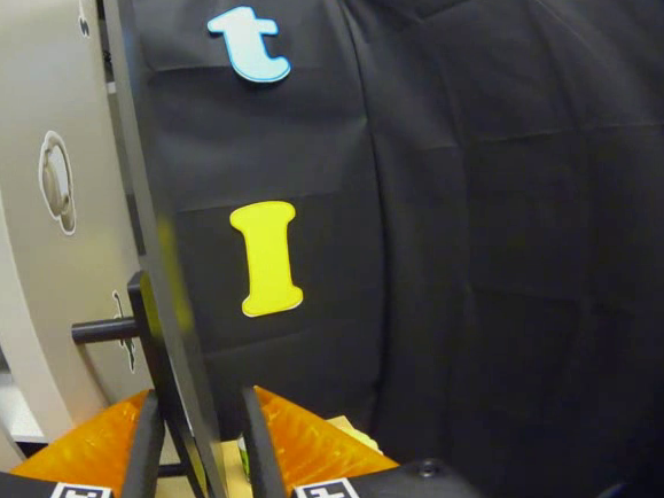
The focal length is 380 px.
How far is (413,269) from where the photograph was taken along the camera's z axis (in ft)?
3.399

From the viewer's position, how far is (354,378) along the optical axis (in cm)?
103.5

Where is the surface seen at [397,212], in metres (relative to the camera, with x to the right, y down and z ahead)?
(0.182, -0.106, 0.990)

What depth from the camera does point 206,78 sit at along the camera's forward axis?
0.733 m

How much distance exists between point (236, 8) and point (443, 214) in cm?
81.1

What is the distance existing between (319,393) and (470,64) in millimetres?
1063

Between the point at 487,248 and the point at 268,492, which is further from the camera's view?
the point at 487,248

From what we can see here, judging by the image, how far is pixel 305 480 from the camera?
0.254 feet

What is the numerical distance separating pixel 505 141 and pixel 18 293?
93.7cm

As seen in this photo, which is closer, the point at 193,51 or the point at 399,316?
the point at 193,51

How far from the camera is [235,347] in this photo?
2.766ft

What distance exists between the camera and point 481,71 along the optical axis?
0.781 m

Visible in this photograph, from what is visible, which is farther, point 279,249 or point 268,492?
point 279,249

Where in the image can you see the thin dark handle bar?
(178, 379)

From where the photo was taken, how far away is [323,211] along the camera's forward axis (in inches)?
35.89

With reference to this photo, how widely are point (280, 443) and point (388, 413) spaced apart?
1.174m

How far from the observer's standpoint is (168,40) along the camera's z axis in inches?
26.42

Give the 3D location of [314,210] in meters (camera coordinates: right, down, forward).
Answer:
(-0.041, -0.106, 0.899)
